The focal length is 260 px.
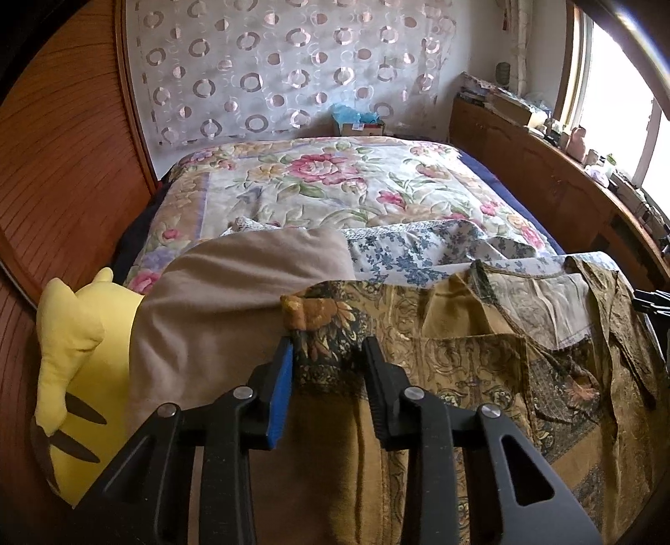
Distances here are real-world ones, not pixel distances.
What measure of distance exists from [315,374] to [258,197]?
0.73 meters

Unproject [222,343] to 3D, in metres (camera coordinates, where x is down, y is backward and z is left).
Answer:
(0.032, -0.128, 0.056)

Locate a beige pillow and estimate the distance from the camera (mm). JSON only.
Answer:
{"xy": [235, 302], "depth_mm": 136}

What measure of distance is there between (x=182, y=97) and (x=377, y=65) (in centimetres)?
136.0

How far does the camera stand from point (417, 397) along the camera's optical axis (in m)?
0.07

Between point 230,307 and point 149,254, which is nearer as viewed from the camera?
point 230,307

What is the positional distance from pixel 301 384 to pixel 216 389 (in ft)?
0.15

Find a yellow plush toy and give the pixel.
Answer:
(71, 361)

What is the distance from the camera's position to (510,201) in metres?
0.87

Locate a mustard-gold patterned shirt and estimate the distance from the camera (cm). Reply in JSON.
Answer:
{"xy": [482, 369], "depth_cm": 14.8}

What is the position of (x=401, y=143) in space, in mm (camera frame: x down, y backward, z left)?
(-688, -1125, -365)

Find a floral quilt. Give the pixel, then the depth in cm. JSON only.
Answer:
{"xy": [327, 184], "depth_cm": 80.6}

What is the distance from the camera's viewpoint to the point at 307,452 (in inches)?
3.64

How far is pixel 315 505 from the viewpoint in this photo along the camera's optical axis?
0.08m

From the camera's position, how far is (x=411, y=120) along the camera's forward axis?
1.66m

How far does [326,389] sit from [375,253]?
0.51 metres

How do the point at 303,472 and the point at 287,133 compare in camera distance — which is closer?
the point at 303,472

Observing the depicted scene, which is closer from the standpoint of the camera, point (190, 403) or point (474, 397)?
point (190, 403)

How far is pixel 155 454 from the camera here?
44mm

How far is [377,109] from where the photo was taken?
1585mm

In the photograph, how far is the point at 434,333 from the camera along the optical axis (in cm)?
16.6
